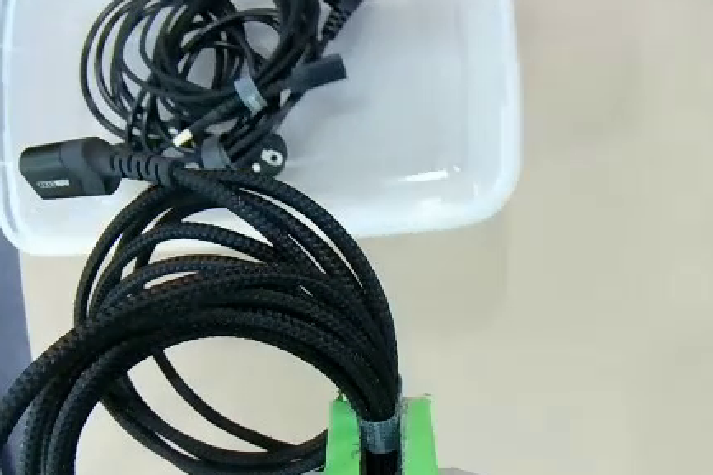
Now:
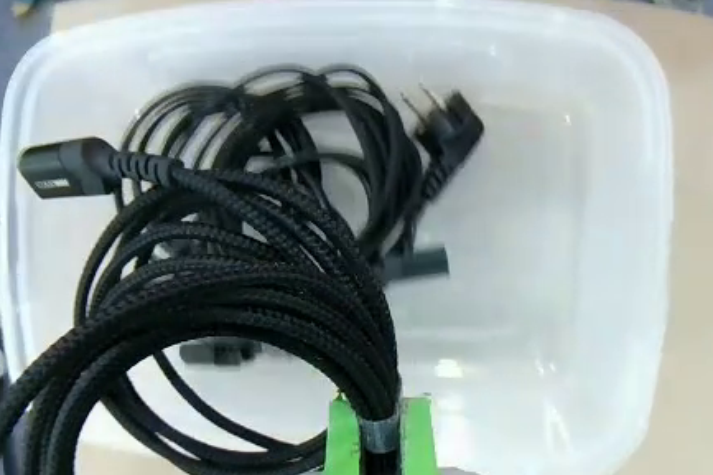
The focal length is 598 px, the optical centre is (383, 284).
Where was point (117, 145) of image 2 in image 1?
[81, 43]
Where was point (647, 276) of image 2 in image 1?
[500, 48]
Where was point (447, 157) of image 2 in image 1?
[343, 4]
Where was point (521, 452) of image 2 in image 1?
[417, 205]
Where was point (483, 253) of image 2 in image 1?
[386, 88]
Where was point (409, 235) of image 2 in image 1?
[311, 51]
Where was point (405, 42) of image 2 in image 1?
out of view
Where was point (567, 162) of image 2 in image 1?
[447, 6]
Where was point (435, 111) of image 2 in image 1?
out of view
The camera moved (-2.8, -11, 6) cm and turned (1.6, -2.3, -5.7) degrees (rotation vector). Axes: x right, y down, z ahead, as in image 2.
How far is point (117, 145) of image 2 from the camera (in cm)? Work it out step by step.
In image 1: (81, 43)
Lens distortion: too large to triangulate
Depth ~ 35.8 cm
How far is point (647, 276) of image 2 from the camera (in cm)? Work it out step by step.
In image 1: (500, 48)
Lens distortion: too large to triangulate
Depth ~ 24.8 cm
